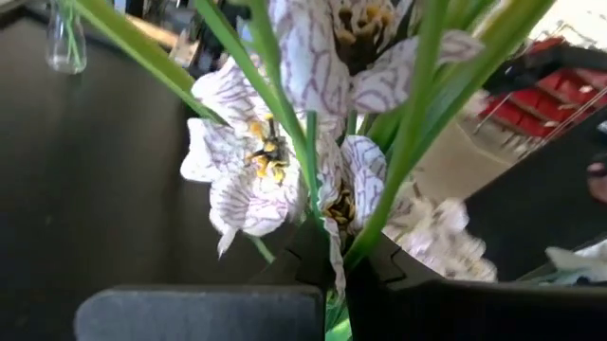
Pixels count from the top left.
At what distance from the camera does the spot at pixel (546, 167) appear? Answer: about 192.5 centimeters
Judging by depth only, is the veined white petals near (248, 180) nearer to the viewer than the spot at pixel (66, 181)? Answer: yes
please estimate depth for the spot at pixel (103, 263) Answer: about 36.1 centimeters
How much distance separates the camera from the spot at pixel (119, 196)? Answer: about 43.1 centimeters
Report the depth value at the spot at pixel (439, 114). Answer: about 7.7 centimeters
